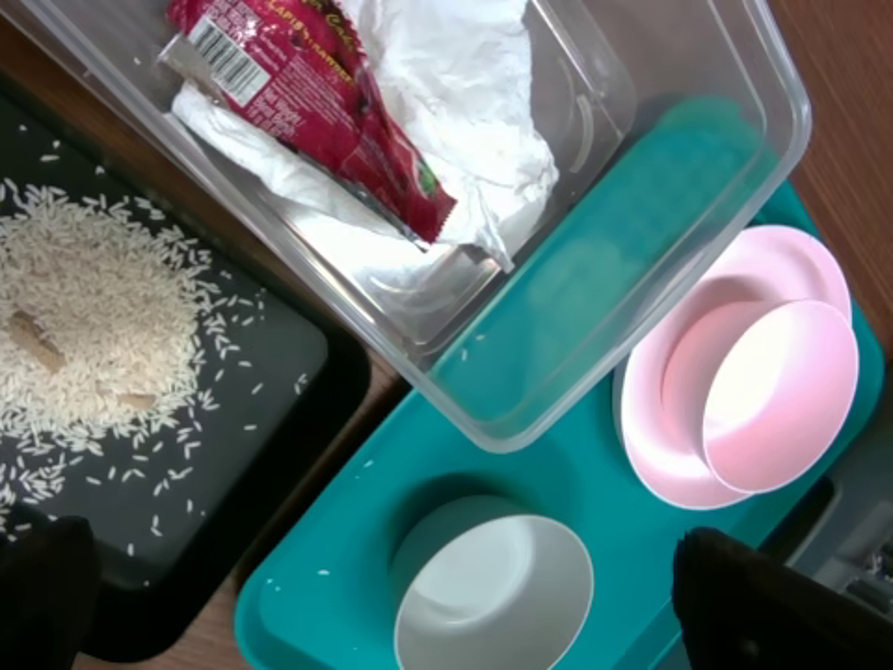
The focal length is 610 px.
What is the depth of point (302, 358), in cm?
30.5
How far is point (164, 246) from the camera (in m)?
0.27
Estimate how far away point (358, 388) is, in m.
0.32
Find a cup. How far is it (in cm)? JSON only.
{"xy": [492, 568], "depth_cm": 37.3}
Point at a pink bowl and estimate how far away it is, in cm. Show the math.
Pixel: (761, 375)
Opposite edges: (696, 451), (838, 309)
Apparent size = sqrt((838 - 696)**2 + (451 - 309)**2) = 201 px
Actual size ~ 11.9 cm
Distance from the camera = focal length * actual size / apparent size = 610 * 11.9 / 201 = 36.1 cm
